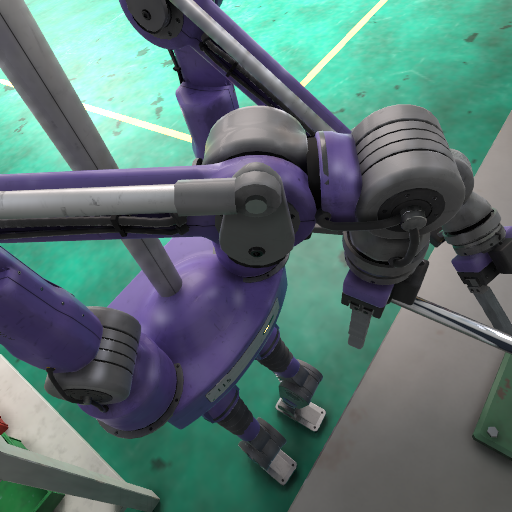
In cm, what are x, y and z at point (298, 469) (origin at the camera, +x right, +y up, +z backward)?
(14.6, -73.6, -136.0)

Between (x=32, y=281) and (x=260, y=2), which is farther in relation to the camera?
(x=260, y=2)

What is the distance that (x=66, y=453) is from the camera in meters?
1.361

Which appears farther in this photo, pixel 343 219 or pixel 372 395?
pixel 372 395

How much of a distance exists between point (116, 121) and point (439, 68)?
7.668 feet

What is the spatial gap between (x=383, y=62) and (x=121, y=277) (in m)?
2.277

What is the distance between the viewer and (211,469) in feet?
4.654

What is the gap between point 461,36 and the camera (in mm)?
2751

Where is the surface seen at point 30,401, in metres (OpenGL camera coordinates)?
(-0.864, -0.558, -1.513)

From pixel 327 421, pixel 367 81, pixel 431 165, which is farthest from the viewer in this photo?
pixel 367 81

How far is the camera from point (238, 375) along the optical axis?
2.538 feet

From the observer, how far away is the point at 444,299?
747 mm

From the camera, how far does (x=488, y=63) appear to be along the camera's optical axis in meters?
2.502

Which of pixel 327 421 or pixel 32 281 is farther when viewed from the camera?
pixel 327 421

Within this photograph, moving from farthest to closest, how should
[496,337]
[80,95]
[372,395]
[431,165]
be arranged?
[80,95] > [372,395] > [496,337] > [431,165]

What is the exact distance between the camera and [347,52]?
294.5 cm

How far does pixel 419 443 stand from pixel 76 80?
4092 mm

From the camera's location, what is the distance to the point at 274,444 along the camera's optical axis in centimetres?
102.1

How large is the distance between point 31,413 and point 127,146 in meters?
1.912

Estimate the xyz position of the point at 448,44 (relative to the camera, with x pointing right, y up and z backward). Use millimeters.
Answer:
(1329, 1460, -2725)

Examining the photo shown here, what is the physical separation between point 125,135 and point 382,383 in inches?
108.36

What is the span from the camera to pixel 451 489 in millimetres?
571

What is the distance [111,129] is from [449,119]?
7.663 feet
